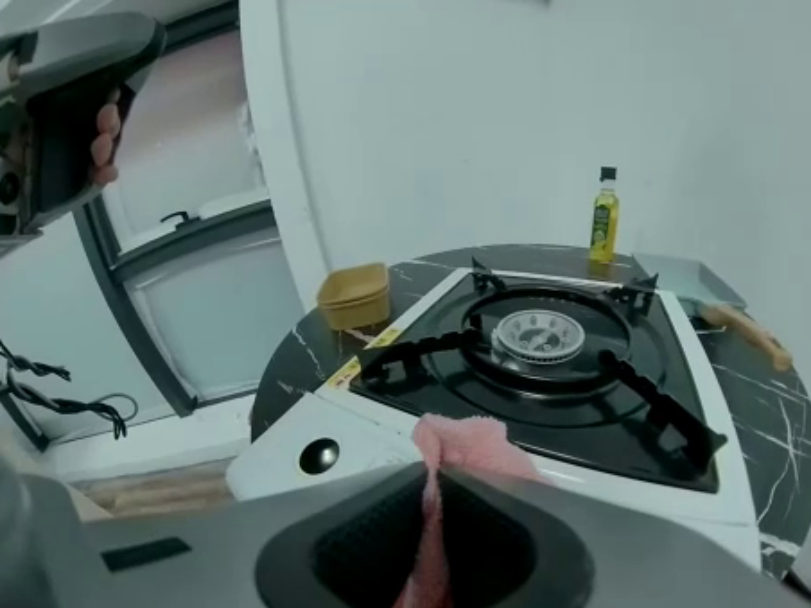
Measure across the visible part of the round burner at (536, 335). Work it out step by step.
Actual size ≈ 6.9 cm
Opposite edges: (496, 327), (582, 345)
Size in the image = √((582 − 496)² + (345 − 327)²) = 88 px
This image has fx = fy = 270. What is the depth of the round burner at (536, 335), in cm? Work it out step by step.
Depth = focal length × actual size ÷ size in the image = 270 × 6.9 ÷ 88 = 21.2 cm
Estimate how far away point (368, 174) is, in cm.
77.6
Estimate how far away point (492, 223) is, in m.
0.98
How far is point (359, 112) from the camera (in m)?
0.67
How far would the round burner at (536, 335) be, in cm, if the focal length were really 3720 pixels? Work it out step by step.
Depth = focal length × actual size ÷ size in the image = 3720 × 6.9 ÷ 88 = 291.7 cm
